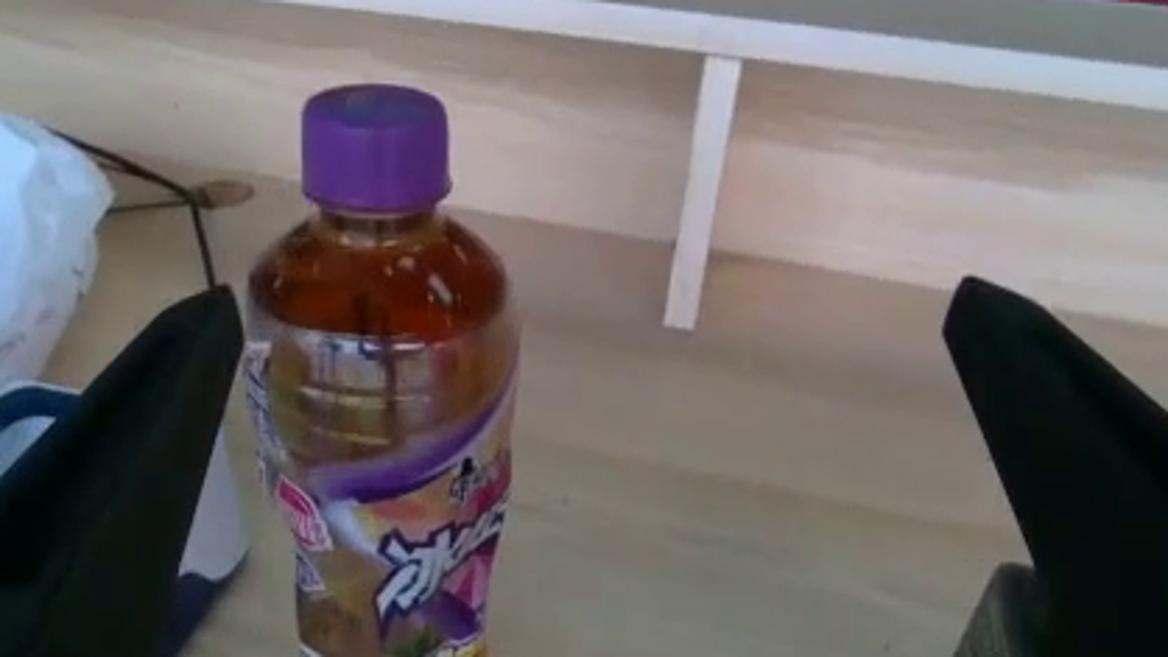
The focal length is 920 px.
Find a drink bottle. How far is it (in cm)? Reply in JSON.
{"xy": [381, 465], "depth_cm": 19.3}
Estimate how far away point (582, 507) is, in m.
0.414
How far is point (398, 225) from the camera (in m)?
0.181
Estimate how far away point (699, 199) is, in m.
0.494
